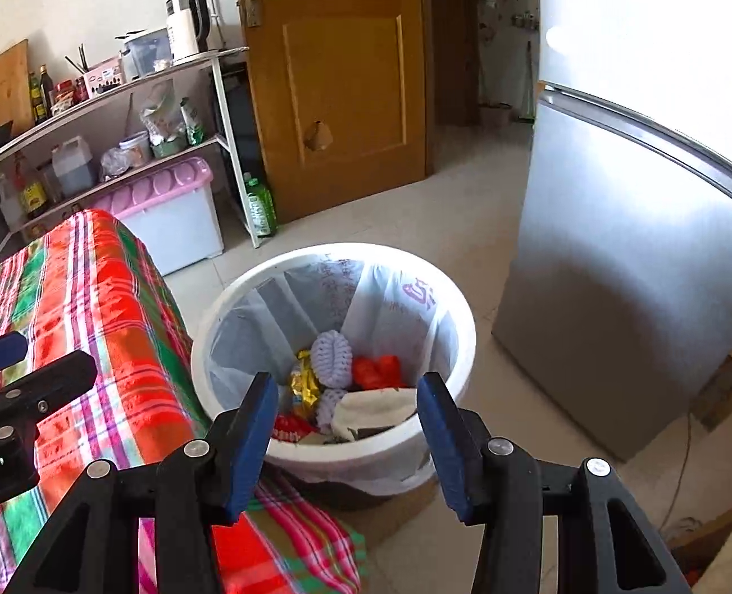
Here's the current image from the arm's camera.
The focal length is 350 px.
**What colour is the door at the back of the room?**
The door is a brownish-orange wood colour.

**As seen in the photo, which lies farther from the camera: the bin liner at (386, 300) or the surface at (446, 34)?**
The surface at (446, 34)

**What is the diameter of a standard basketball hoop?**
About 45.7 cm (18 inches)

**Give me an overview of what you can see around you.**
I'm looking down at a lined bin with some rubbish in it, standing on a pale tiled floor. A plaid cloth is draped to the left, with shelves of bottles and containers behind it. A large silver fridge stands on the right, and a wooden door is at the back.

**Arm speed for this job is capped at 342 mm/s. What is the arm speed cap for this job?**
342 mm/s

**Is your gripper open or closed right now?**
My gripper is open, with a wide gap between the two fingers.

